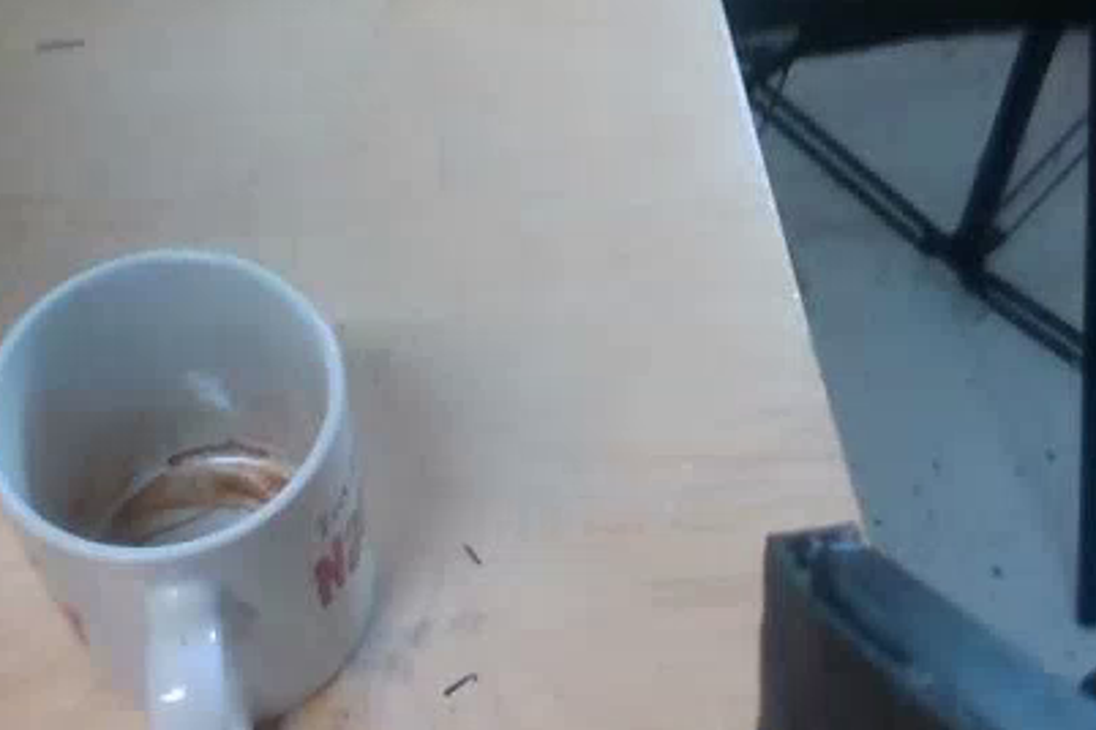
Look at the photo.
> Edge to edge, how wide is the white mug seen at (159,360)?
2.9 inches
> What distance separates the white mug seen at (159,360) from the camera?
16.3 inches
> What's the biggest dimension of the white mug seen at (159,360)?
4.7 inches
